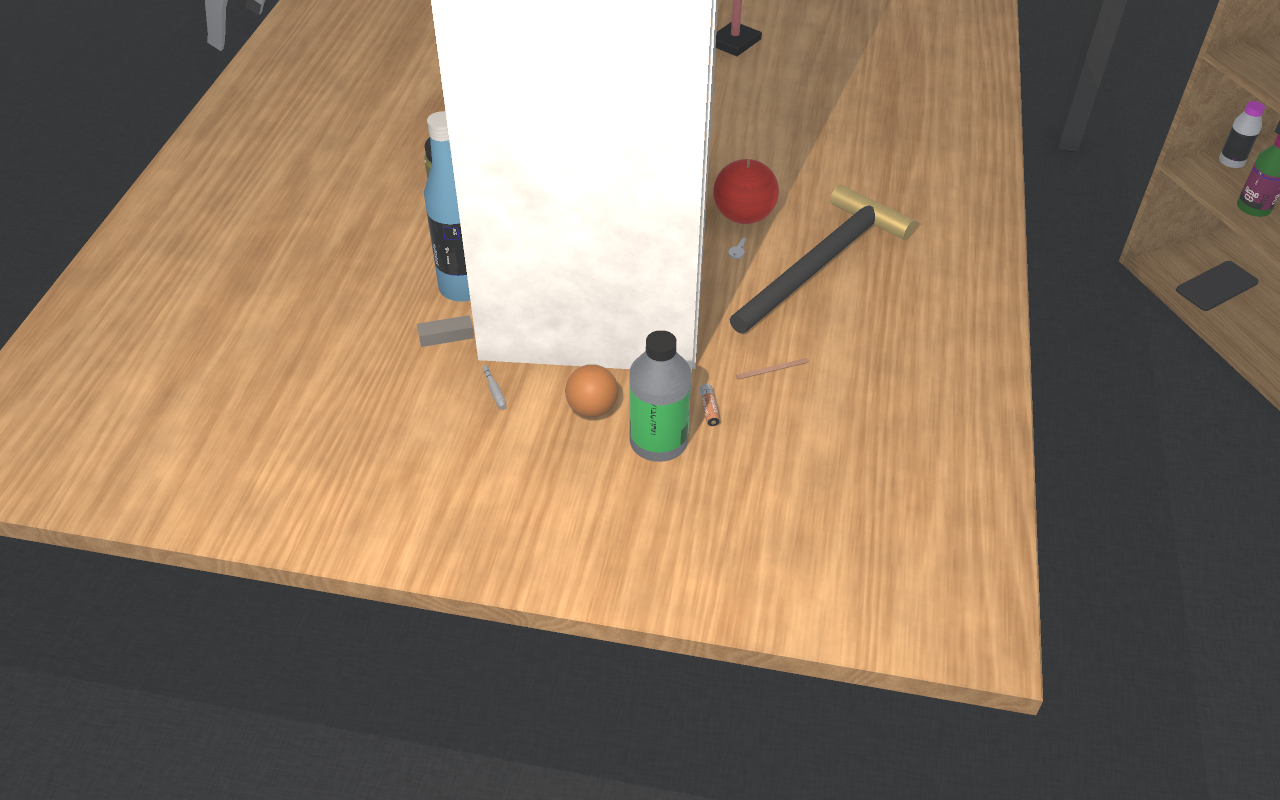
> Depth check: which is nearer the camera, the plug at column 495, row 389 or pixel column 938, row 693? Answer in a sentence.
It looks like pixel column 938, row 693 is nearer.
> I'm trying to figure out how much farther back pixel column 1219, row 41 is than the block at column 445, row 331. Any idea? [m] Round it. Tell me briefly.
Around 0.7 m deeper.
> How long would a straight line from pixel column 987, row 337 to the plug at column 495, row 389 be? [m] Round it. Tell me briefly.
Around 0.6 m.
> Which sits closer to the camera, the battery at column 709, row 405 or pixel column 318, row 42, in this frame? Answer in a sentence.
The battery at column 709, row 405 is the nearer one.
